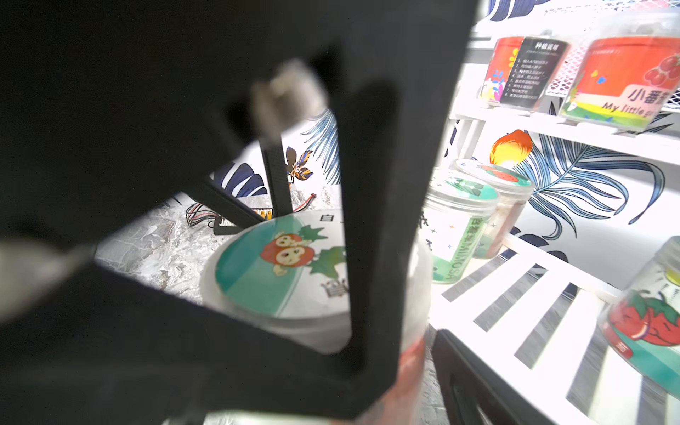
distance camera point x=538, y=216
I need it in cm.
50.6 cm
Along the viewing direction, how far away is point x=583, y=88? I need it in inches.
7.4 in
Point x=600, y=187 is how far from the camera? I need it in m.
0.429 m
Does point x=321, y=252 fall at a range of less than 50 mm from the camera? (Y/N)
N
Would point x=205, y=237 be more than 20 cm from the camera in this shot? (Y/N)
Y
